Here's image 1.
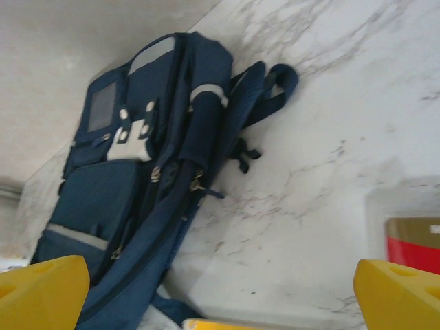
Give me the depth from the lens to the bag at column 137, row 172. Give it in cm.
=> Looks like 30.7 cm.
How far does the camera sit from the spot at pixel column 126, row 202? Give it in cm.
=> The depth is 29.4 cm.
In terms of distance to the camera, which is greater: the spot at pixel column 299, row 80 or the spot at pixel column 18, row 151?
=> The spot at pixel column 18, row 151 is farther.
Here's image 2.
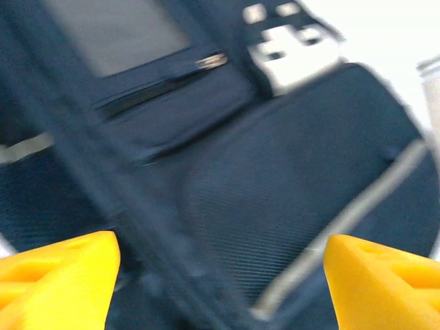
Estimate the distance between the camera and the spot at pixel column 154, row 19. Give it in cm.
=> About 21.1 cm from the camera.
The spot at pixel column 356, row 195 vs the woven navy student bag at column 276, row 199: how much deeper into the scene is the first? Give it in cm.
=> Something like 3.4 cm.
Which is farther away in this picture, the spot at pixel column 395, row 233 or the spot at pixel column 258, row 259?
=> The spot at pixel column 395, row 233, by depth.
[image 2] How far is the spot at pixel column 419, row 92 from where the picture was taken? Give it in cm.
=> Somewhere near 62.2 cm.
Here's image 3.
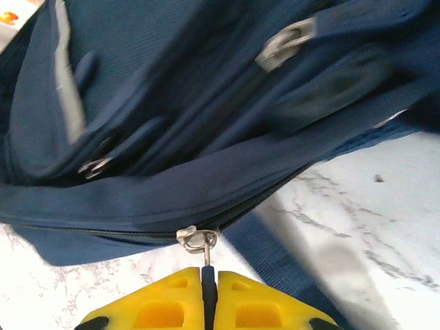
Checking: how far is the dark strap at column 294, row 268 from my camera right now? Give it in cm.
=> Roughly 16.4 cm from the viewpoint.
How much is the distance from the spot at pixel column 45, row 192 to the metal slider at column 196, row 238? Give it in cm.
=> 8.0 cm or so.
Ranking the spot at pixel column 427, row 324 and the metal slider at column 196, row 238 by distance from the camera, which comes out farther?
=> The spot at pixel column 427, row 324 is the more distant one.
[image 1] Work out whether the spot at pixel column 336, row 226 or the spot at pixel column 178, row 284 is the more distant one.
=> The spot at pixel column 178, row 284, by depth.
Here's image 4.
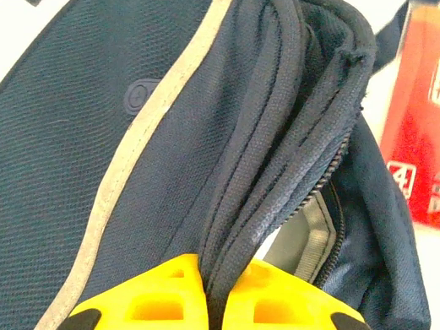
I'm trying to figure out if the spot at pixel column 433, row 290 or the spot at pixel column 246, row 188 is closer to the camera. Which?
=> The spot at pixel column 246, row 188 is nearer.
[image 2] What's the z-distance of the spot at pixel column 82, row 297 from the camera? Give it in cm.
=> About 7.3 cm.
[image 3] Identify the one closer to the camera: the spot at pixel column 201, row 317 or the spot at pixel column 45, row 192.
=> The spot at pixel column 201, row 317 is nearer the lens.
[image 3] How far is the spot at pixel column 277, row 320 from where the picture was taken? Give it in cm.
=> 6.8 cm.
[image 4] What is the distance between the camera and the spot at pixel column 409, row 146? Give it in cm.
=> That's 23.1 cm.
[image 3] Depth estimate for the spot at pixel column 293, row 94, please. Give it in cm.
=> Looks like 10.4 cm.
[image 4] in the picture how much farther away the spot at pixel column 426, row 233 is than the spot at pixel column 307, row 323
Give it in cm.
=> 15.5 cm farther.
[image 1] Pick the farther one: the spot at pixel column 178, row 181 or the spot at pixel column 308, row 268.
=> The spot at pixel column 178, row 181 is farther.
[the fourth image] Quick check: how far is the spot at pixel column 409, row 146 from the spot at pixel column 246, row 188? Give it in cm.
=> Looks like 19.8 cm.
